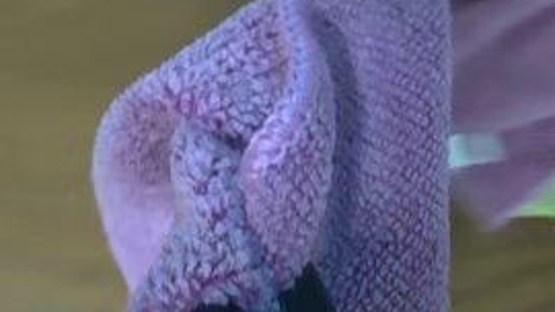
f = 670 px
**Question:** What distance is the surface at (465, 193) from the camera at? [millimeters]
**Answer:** 369 millimeters

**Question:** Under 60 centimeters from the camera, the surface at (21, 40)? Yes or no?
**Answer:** yes

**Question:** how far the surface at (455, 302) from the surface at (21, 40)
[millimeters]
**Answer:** 286 millimeters

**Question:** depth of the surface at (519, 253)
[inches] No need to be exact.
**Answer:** 15 inches

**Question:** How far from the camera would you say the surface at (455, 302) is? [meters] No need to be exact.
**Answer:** 0.37 meters

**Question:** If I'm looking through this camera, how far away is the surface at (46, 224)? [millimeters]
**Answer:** 357 millimeters

